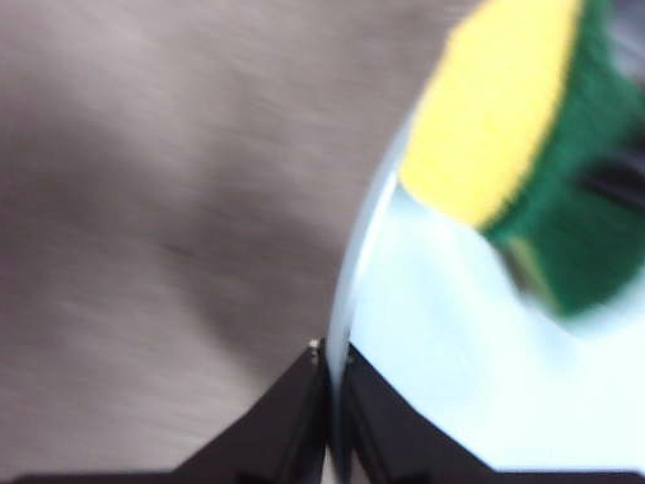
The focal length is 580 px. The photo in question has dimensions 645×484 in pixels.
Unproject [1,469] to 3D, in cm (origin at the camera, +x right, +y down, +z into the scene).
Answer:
(-12.2, 8.7, 22.3)

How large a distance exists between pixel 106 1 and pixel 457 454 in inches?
11.04

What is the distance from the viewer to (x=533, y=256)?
17.0cm

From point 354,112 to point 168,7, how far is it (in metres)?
0.108

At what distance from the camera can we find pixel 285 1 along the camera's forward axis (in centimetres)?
32.0

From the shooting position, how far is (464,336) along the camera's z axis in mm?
158

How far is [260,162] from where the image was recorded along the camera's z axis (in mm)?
285

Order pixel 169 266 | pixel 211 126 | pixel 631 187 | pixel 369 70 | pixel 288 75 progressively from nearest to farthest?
pixel 631 187
pixel 169 266
pixel 211 126
pixel 288 75
pixel 369 70

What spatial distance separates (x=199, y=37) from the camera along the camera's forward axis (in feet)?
0.971

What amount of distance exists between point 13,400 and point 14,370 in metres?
0.012

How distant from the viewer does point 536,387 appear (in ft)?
0.558

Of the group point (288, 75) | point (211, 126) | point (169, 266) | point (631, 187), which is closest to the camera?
point (631, 187)

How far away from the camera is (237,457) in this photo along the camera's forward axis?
3.24 inches

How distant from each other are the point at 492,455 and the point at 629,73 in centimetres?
12.3

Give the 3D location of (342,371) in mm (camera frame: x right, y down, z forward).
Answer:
(4, 25, 113)

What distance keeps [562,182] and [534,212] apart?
1.3cm

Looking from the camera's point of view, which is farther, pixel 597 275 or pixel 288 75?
pixel 288 75

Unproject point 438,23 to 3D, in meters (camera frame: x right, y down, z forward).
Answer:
(0.071, -0.134, 0.354)

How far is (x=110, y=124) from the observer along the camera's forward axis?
0.269m

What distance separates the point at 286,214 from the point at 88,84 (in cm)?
10.9

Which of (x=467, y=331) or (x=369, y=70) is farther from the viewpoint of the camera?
(x=369, y=70)

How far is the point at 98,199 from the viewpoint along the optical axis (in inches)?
10.18

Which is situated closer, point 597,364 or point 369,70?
point 597,364
